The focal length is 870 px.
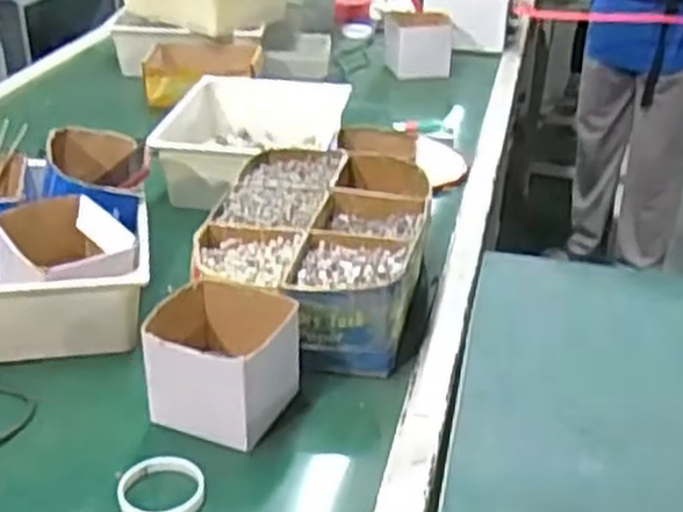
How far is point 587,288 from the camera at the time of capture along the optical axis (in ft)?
4.028

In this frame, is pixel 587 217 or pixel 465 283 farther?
pixel 587 217

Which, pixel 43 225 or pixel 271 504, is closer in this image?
pixel 271 504

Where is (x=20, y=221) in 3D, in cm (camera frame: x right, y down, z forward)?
(-39.8, -4.2, 108.4)

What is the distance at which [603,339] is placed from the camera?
44.03 inches

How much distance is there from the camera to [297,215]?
1.141m

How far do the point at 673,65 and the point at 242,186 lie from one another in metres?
1.499

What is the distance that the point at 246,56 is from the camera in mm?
1954

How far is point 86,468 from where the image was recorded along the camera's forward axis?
86.7 centimetres

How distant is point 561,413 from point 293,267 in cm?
35.8

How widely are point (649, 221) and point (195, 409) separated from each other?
1978 mm

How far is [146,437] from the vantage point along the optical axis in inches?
36.20

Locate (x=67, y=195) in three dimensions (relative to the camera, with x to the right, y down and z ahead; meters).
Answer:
(-0.352, -0.077, 1.129)

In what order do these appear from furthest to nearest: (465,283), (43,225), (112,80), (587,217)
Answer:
(587,217)
(112,80)
(465,283)
(43,225)

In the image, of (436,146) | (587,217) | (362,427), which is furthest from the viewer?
(587,217)

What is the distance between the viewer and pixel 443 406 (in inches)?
38.59

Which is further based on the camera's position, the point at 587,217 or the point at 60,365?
the point at 587,217

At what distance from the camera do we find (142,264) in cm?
105.5

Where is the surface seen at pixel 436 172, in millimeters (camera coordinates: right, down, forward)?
(166, -145, 1543)

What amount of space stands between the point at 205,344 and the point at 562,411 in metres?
0.420

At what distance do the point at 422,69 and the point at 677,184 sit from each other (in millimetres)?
904

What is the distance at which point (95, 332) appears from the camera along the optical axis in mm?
1051

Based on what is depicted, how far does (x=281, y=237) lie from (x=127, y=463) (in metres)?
0.360
